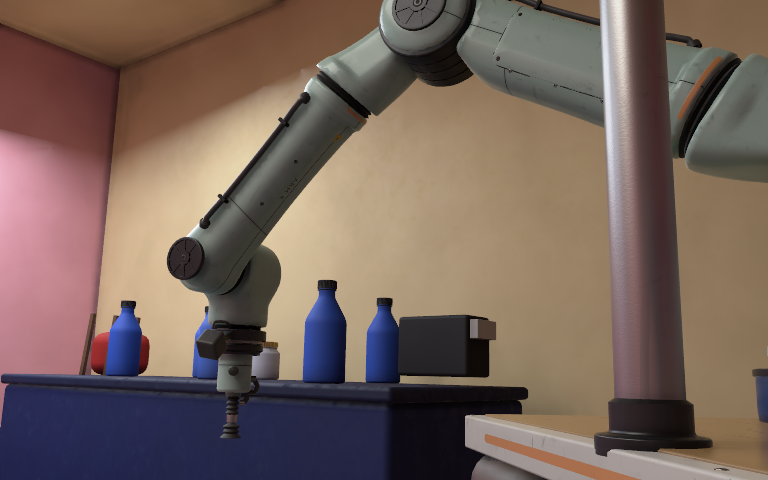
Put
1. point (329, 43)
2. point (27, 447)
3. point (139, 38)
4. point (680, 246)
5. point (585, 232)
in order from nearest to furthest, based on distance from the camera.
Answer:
point (680, 246) → point (585, 232) → point (27, 447) → point (329, 43) → point (139, 38)

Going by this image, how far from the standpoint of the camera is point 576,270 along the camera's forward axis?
1.82m

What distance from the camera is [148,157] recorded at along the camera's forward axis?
10.074 ft

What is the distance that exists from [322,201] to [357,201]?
15.4cm

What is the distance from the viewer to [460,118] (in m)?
2.11

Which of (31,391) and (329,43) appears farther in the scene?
(329,43)

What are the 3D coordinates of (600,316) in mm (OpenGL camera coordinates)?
(534, -189, -1761)

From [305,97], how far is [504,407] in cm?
107.9

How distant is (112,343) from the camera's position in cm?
206.0

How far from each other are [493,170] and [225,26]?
1454mm

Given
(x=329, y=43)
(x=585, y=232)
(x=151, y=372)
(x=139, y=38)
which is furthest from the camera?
(x=139, y=38)

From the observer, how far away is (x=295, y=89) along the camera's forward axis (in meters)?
2.57

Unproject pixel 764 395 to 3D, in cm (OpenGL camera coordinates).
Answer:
(28.7, -11.7, -53.8)

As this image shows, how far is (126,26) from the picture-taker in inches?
115.06

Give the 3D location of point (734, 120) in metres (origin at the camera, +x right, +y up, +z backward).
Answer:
(0.279, 0.095, -0.567)

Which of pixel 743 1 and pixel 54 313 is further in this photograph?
pixel 54 313

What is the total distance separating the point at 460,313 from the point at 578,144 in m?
0.56

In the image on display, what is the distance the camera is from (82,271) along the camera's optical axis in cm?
310.2

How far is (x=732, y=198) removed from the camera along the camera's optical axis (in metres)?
1.62

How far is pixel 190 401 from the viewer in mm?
1619

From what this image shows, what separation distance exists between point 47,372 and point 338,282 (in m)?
1.45

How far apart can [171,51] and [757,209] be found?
2431 millimetres

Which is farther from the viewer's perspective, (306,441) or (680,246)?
(680,246)
